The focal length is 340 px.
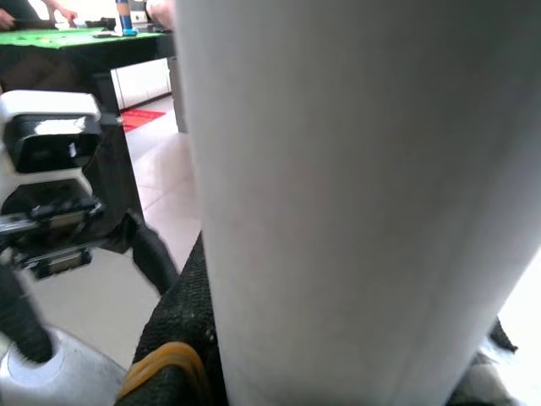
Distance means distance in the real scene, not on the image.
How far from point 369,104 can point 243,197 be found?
2.1cm

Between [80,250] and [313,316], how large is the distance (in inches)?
8.48

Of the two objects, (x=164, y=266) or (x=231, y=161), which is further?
(x=164, y=266)

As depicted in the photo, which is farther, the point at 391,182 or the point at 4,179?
the point at 4,179

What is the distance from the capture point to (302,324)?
0.055 meters

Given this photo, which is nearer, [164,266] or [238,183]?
[238,183]

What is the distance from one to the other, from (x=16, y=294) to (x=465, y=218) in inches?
8.62

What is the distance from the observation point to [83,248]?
0.734ft

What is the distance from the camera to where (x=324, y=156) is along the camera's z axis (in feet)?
0.137

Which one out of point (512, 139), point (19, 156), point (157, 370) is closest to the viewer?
point (512, 139)

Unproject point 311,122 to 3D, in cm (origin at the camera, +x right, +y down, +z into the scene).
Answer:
(0.5, -0.9, 4.1)

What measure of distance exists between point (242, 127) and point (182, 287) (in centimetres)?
3.9

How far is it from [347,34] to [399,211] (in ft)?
0.071

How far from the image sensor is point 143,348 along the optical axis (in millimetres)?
62

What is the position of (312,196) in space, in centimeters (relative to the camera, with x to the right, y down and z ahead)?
(0.6, 0.0, 4.4)

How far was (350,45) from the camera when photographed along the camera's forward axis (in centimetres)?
3.7

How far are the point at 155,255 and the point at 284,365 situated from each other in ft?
0.580

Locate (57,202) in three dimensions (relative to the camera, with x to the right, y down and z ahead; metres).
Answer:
(-0.125, 0.003, 0.200)

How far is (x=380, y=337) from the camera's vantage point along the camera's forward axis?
0.053m

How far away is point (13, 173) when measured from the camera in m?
0.187

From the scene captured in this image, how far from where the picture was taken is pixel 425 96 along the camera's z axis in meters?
0.037

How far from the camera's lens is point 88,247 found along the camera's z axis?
0.739 ft

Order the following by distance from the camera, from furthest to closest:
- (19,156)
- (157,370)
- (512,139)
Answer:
(19,156), (157,370), (512,139)
